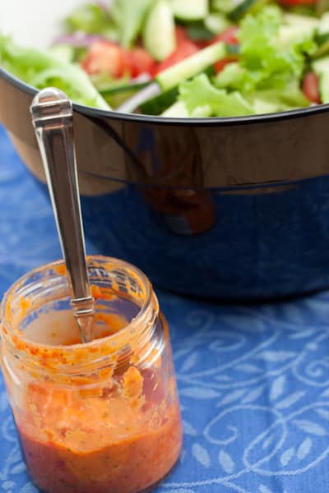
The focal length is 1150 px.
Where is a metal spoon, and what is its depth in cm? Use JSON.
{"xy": [65, 196], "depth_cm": 53.1}
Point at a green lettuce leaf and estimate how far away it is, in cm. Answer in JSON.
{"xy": [265, 55], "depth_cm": 64.3}
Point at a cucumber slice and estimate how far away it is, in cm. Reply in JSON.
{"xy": [191, 66], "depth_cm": 67.0}
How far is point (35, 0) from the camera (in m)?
0.742
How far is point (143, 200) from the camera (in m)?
0.602
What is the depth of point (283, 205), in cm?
59.2
